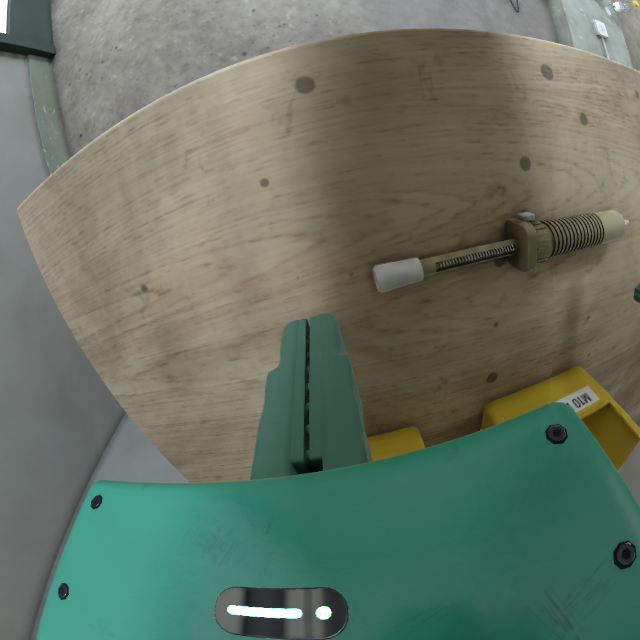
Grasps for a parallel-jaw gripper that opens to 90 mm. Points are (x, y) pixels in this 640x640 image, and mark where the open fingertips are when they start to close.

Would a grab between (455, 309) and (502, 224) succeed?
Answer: No

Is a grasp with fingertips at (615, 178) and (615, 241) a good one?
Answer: No

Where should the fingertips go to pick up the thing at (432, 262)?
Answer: [[516, 195], [521, 273]]

